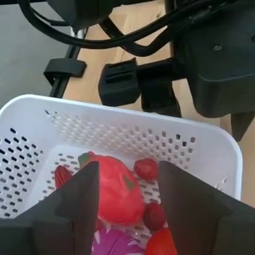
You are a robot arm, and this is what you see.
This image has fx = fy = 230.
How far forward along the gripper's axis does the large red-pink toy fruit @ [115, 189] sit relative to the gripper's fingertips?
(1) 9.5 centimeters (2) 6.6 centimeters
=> 2
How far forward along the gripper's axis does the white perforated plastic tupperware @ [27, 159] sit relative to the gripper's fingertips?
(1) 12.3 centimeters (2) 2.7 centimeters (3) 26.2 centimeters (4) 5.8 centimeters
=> 1
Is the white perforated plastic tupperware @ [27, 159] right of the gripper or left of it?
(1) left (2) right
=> 1
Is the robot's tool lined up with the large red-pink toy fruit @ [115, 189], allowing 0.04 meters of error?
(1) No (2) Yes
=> 1
